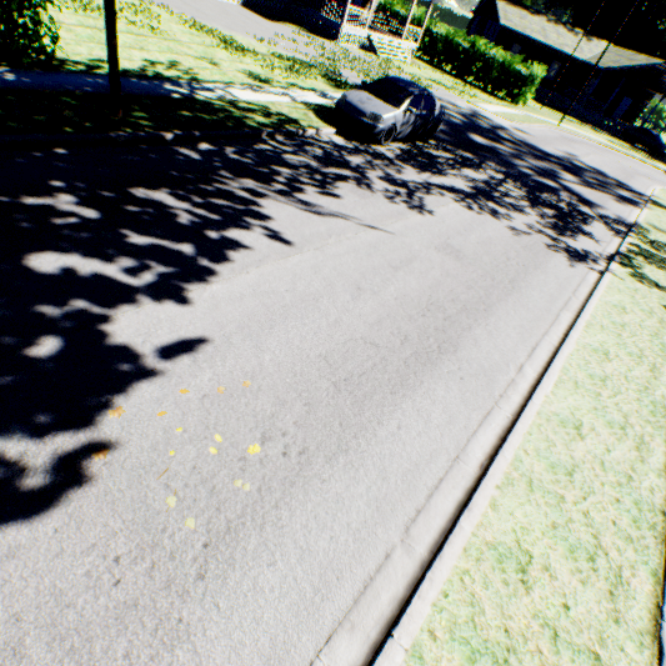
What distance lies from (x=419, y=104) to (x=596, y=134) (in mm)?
33292

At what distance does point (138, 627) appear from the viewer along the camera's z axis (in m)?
2.79

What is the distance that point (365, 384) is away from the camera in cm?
524

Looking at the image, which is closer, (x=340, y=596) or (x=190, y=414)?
(x=340, y=596)

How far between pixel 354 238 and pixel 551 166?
1683cm

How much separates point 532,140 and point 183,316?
84.0 feet

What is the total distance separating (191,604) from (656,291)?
13289mm

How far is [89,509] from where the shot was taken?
3.26m

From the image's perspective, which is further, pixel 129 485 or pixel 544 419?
pixel 544 419

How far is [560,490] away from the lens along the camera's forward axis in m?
4.74

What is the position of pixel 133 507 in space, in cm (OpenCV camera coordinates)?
(-170, 149, 336)

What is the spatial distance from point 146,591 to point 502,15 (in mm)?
55496

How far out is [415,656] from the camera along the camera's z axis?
3046 mm

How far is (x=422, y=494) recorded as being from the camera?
4.28m

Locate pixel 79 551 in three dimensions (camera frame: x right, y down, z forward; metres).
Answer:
(-1.95, 1.68, 3.03)

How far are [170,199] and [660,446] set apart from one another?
8910mm

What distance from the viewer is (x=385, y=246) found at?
828 cm

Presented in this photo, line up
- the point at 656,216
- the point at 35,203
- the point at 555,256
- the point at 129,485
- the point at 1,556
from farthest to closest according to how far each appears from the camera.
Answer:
the point at 656,216
the point at 555,256
the point at 35,203
the point at 129,485
the point at 1,556

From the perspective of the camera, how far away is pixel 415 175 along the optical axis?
1229cm

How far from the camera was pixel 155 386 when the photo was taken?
4284mm

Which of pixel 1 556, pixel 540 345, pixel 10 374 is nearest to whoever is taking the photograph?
pixel 1 556

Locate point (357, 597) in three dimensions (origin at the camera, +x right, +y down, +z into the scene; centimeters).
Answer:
(22, 229, 335)

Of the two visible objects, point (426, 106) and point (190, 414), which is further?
point (426, 106)
